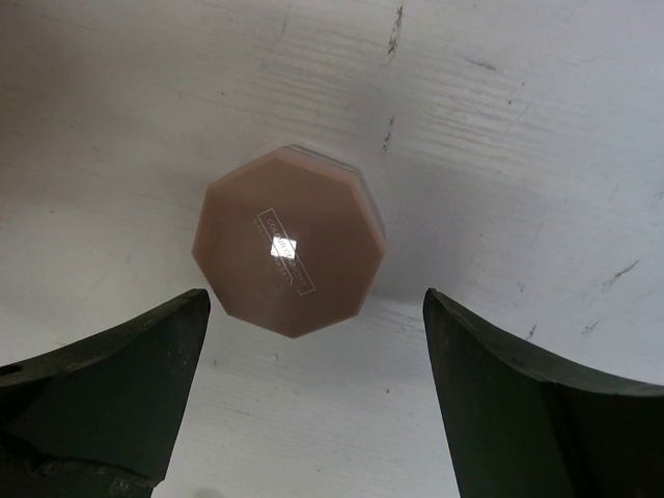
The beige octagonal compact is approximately 6 cm in width.
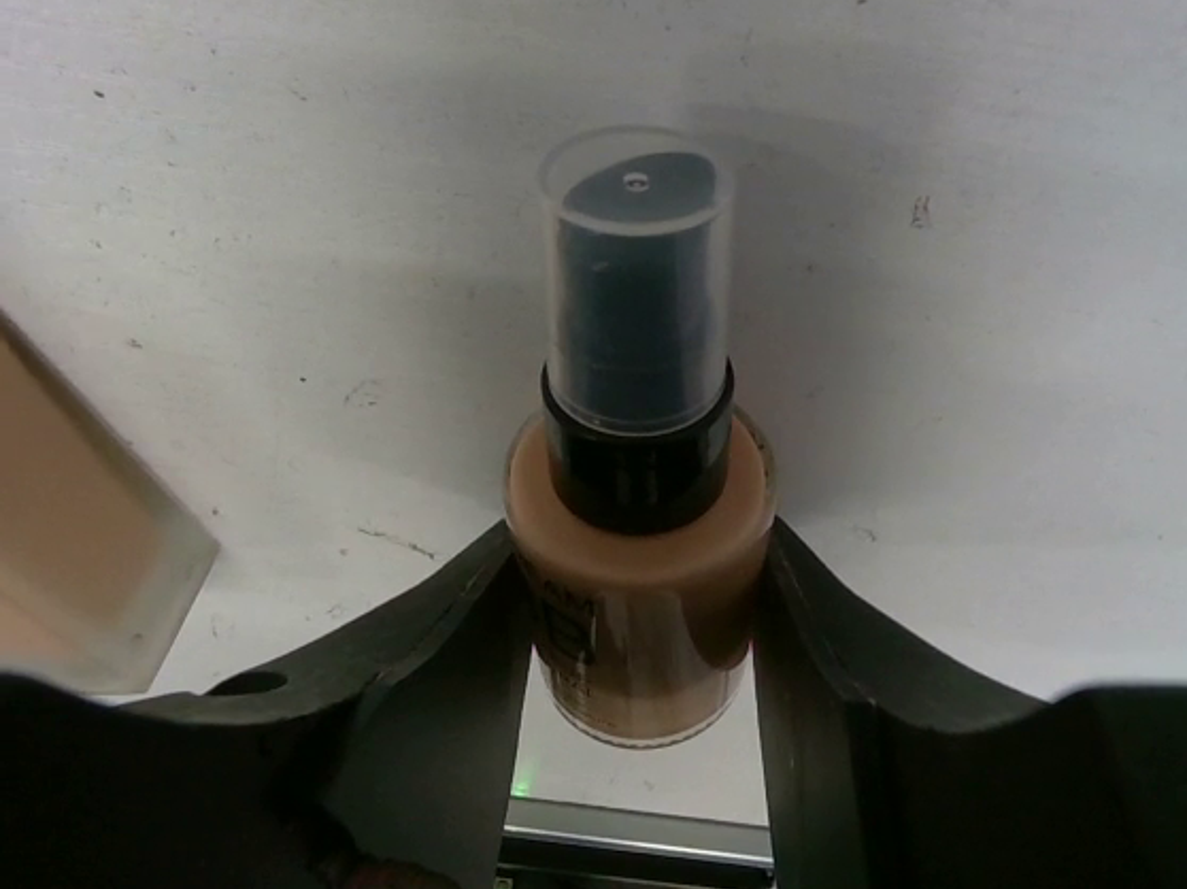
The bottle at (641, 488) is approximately 3 cm in width.
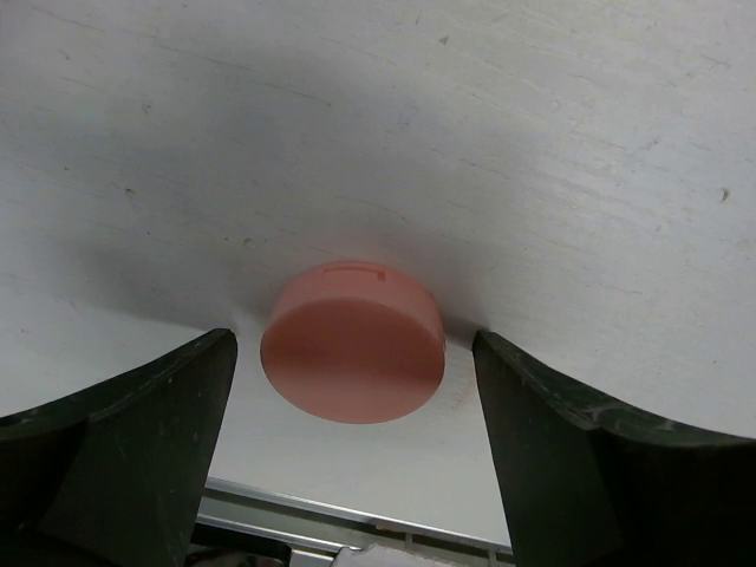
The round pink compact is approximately 5 cm in width.
